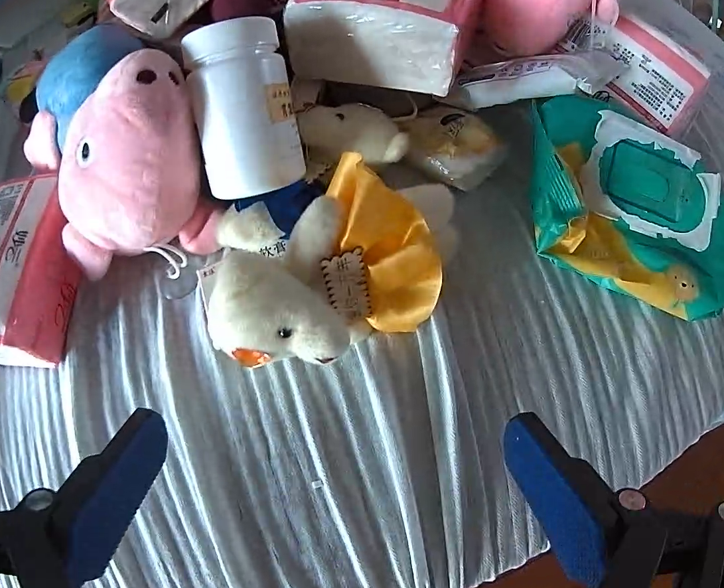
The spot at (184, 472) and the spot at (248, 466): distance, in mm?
~32 millimetres
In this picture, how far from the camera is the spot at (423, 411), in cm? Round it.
~17 centimetres
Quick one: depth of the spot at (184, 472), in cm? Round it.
~16 centimetres
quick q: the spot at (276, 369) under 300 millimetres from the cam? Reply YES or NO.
YES
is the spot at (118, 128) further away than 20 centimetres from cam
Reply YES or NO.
NO
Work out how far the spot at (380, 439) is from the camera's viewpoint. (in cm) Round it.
~17 centimetres
